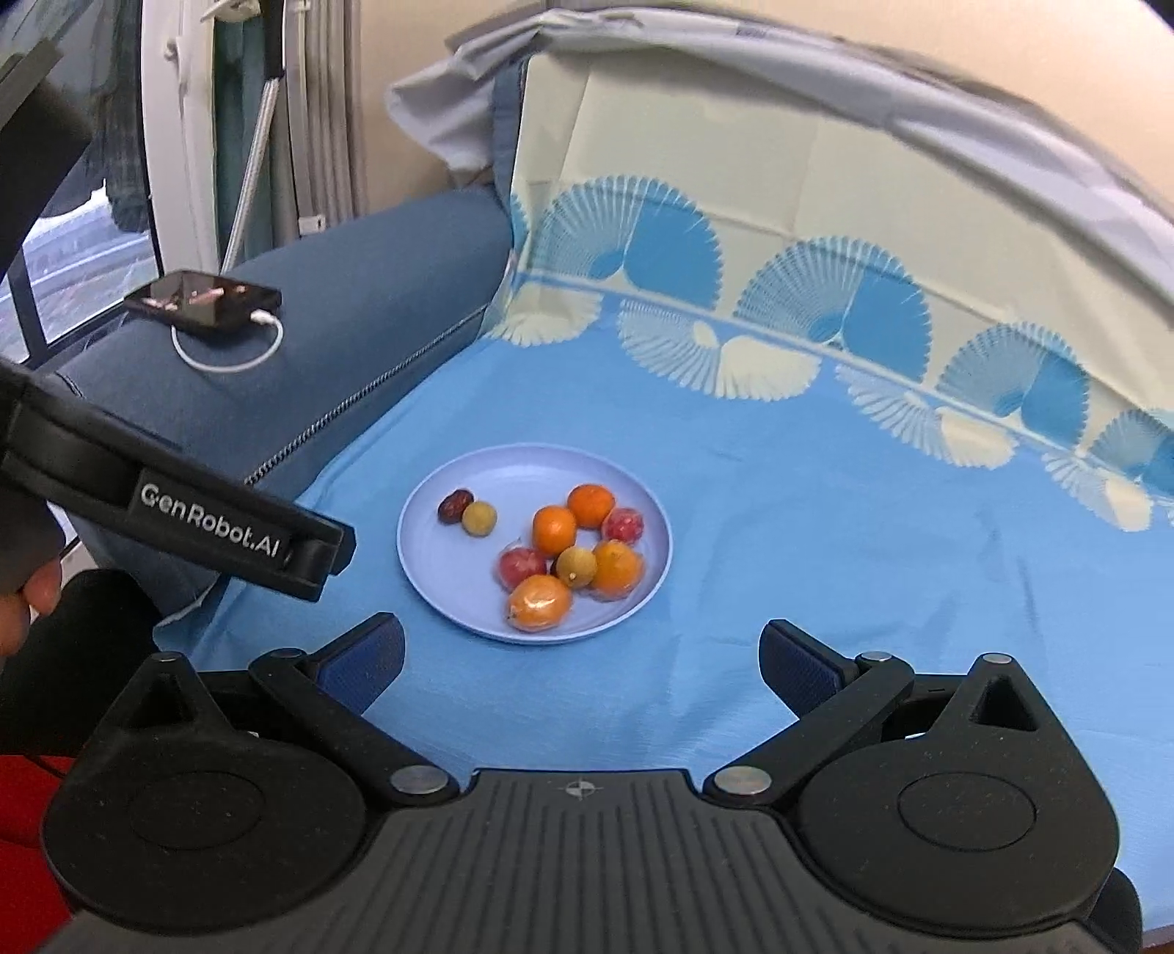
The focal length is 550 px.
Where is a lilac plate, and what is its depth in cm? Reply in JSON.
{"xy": [441, 595], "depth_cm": 35.7}
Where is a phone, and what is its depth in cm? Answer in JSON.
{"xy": [204, 296], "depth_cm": 34.7}
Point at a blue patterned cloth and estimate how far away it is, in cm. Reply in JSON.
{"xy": [844, 551], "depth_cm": 42.2}
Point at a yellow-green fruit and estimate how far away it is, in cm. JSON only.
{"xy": [479, 519], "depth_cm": 40.0}
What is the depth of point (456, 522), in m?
0.412
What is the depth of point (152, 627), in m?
0.283
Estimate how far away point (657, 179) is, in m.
0.630
